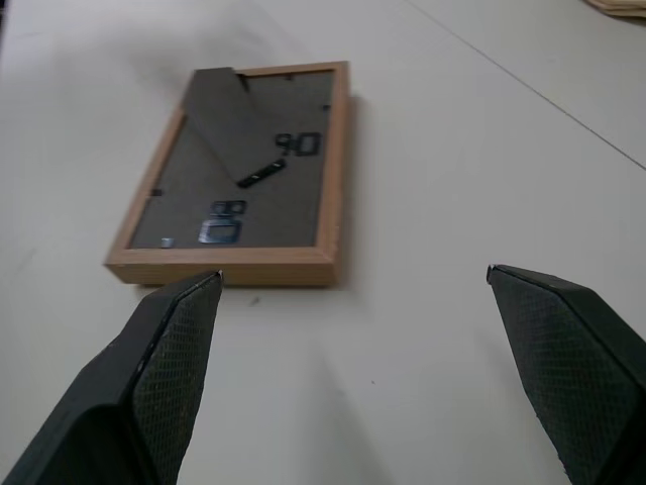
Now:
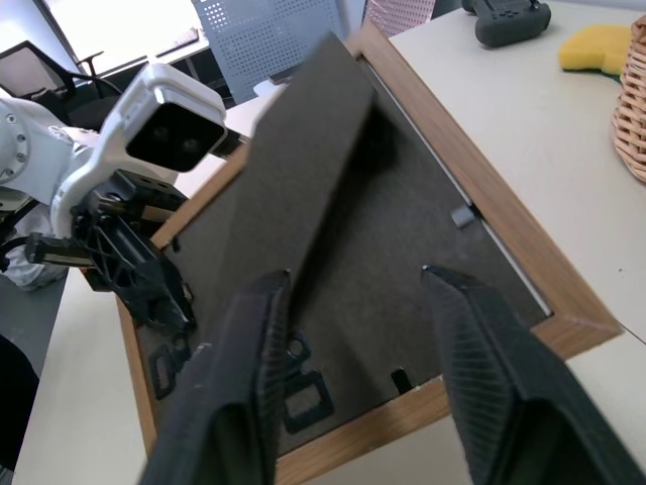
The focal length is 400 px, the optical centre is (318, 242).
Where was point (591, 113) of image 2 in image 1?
out of view
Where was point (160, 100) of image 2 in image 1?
out of view
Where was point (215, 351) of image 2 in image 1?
on the gripper
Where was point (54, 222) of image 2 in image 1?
out of view
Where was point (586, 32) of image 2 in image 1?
out of view
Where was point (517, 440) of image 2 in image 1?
on the gripper
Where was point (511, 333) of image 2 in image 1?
on the gripper
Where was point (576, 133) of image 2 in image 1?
out of view
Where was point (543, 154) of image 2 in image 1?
out of view
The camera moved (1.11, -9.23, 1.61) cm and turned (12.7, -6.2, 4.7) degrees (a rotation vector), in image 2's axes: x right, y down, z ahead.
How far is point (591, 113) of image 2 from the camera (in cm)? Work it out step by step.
Same point in image 1: out of view, so can't triangulate
Depth ~ 35.6 cm
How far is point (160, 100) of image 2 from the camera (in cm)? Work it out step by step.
Same point in image 1: out of view, so can't triangulate
Depth ~ 18.8 cm
